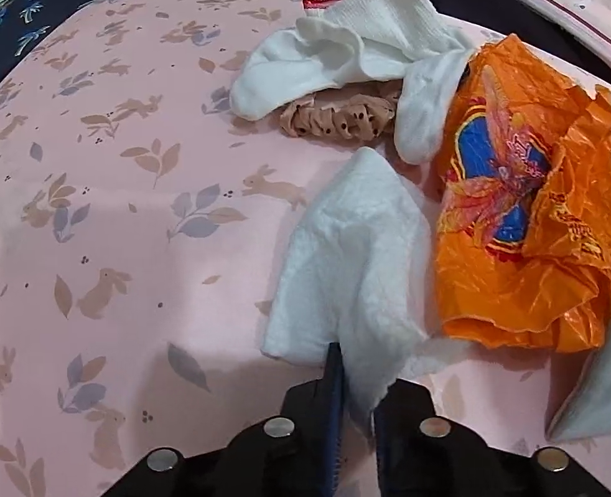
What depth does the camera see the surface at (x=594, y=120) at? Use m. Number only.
0.128
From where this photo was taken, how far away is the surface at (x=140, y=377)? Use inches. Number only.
4.9
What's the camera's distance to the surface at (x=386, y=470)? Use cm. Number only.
7.0
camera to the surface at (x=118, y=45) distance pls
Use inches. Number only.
9.2
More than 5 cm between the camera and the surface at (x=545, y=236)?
yes
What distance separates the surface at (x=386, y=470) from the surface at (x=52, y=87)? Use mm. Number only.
292
